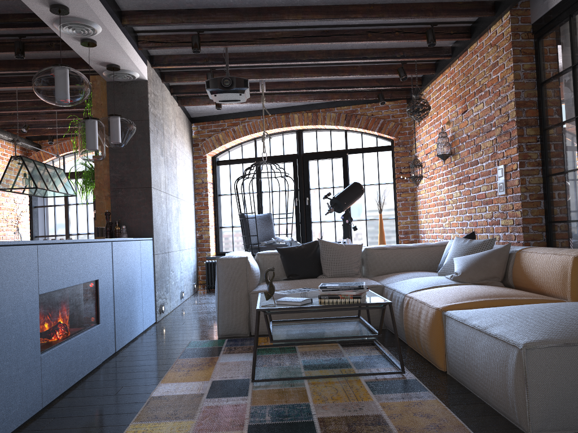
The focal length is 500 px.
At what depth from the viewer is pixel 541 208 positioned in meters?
4.09

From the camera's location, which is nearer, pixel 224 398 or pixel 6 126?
pixel 224 398

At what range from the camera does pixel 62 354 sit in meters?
2.71

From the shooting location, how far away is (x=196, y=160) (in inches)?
312

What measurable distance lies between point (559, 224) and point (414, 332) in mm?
1653

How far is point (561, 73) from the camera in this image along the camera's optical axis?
3.78 metres

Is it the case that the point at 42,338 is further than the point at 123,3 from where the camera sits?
No

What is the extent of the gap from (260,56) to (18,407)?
158 inches

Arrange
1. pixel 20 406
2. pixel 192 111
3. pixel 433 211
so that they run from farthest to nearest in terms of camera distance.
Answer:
pixel 192 111 → pixel 433 211 → pixel 20 406

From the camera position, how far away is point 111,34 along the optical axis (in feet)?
12.6

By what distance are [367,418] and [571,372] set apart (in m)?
0.82

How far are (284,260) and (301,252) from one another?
0.57 ft

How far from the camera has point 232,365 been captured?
313 centimetres

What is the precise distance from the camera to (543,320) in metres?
2.19

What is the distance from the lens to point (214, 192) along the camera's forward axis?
8047 millimetres

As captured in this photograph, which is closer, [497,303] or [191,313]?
[497,303]

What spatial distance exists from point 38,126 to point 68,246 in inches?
223

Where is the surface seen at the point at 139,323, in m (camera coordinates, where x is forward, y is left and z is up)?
(4.30, 1.29, -0.89)

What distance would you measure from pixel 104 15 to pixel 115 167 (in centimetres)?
165

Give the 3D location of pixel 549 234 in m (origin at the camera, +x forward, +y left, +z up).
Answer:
(4.03, -2.10, -0.12)

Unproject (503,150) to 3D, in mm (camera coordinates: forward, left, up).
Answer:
(4353, -1863, 605)

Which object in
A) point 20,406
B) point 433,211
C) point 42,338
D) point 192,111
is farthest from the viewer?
point 192,111

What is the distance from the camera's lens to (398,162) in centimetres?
710
